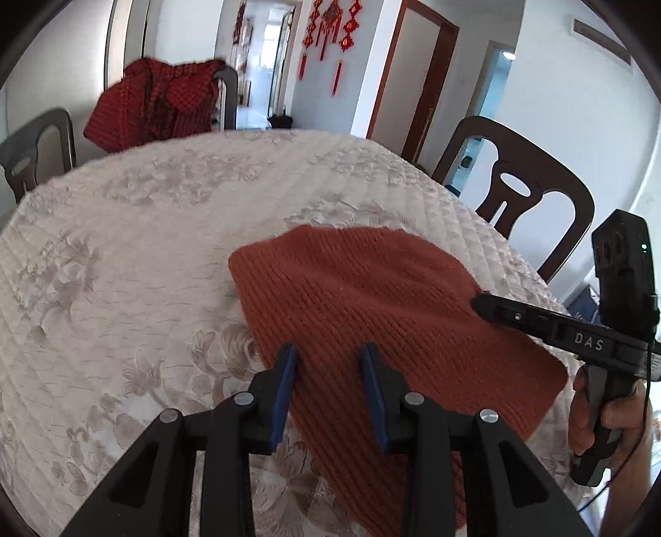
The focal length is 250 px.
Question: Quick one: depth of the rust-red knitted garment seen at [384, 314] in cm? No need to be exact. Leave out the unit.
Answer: 14

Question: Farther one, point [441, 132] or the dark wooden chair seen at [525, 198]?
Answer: point [441, 132]

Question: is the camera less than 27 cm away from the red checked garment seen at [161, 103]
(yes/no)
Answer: no

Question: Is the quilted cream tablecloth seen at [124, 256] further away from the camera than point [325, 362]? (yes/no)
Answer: yes

